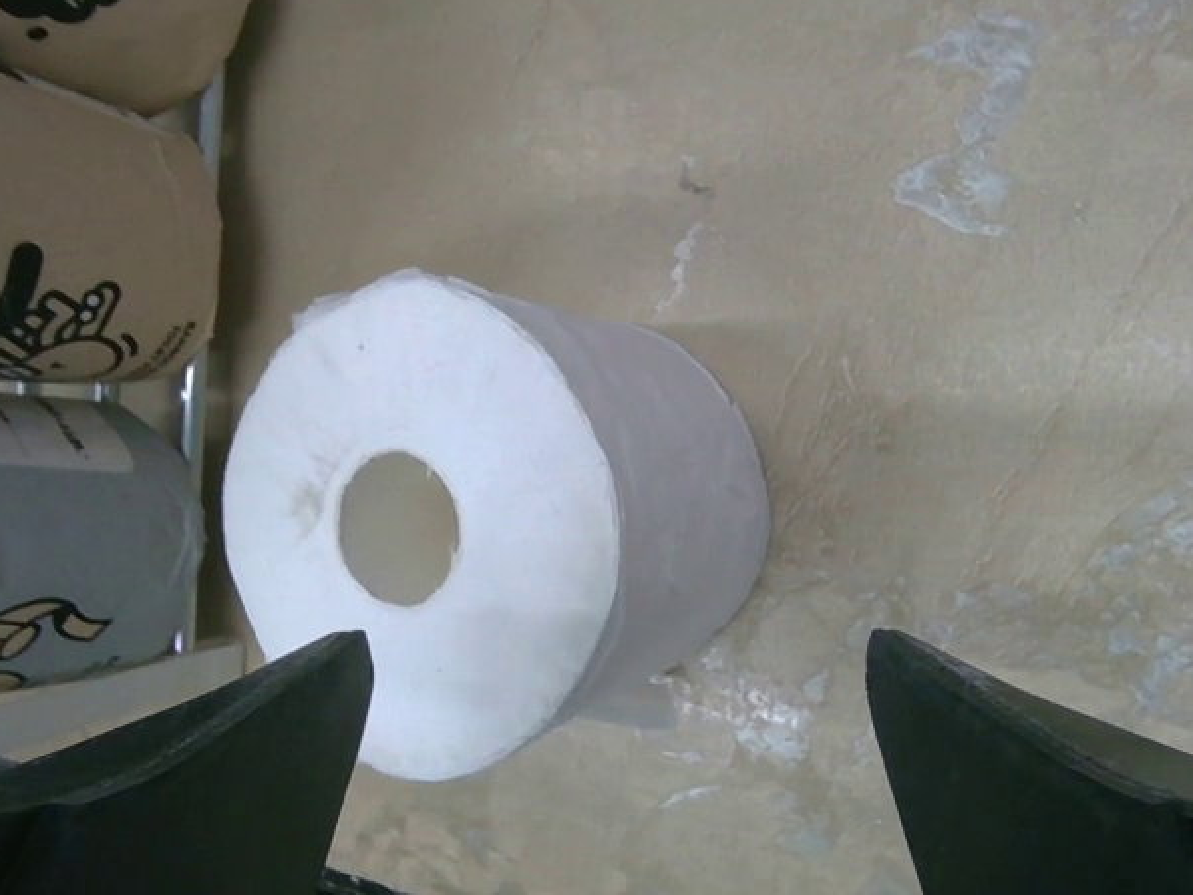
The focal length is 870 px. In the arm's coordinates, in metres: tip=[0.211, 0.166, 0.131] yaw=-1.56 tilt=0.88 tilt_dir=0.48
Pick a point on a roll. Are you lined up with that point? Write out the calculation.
Roll: pixel (496, 492)
Going straight down, the gripper lands at: (812, 560)
Offset right in the picture ≈ -0.039 m
Offset up in the picture ≈ 0.023 m
Picture right, in the arm's axes = (cos(yaw), sin(yaw)) = (cos(-1.56), sin(-1.56)) = (0.011, -1.000)
Picture up, in the arm's axes = (-sin(yaw), cos(yaw)) = (1.000, 0.011)
Move = offset right · picture right + offset up · picture up = -0.039 · (0.011, -1.000) + 0.023 · (1.000, 0.011) = (0.023, 0.039) m
Target = tip + move = (0.211, 0.166) + (0.023, 0.039) = (0.234, 0.205) m
Distance to move = √(0.023² + 0.039²) = 0.045 m
Lined up (within 0.02 m)? 0.045 ≥ 0.02, so no
